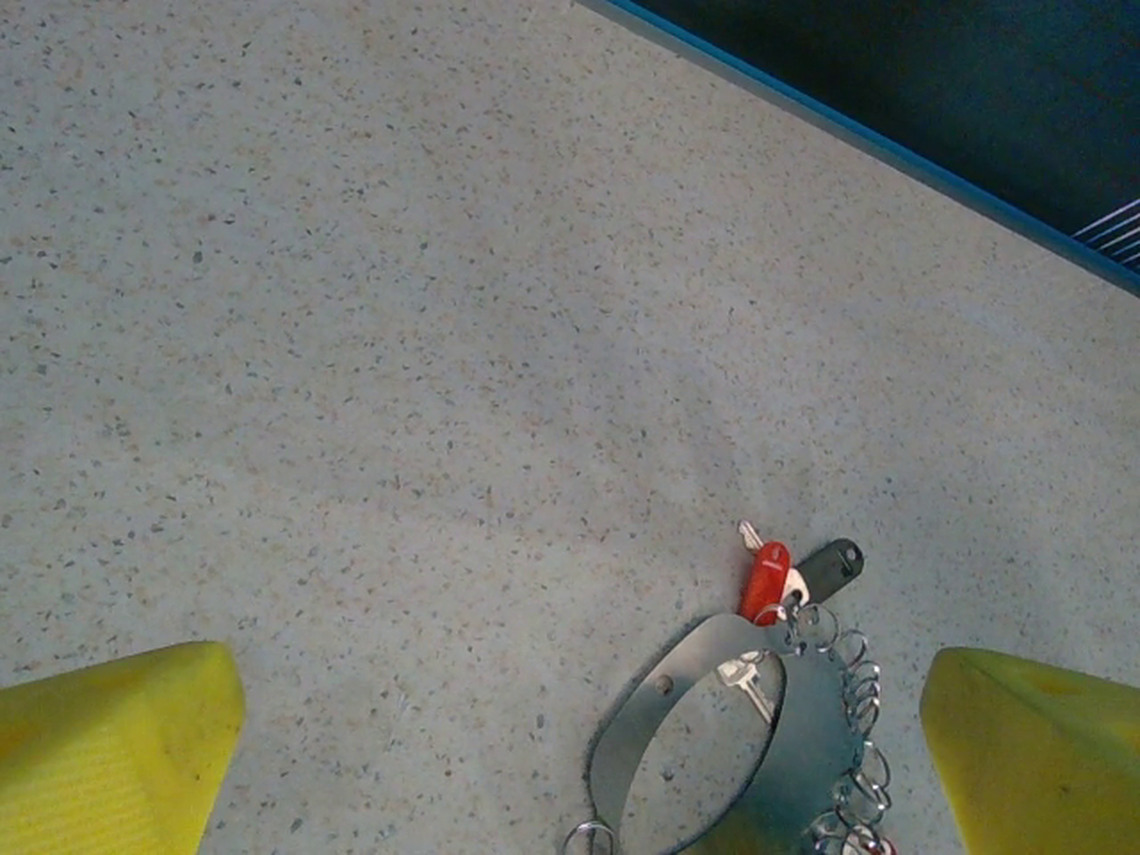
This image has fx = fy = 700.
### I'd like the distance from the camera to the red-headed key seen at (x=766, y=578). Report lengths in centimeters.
Its depth is about 34.2 centimeters.

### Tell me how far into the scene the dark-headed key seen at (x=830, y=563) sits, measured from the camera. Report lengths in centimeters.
The depth is 36.7 centimeters.

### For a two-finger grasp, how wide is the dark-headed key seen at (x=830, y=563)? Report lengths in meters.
roughly 0.025 meters

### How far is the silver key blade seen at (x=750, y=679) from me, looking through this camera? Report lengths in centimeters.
Close to 33.0 centimeters.

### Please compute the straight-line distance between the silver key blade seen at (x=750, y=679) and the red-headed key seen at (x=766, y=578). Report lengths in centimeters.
4.9 centimeters or so.

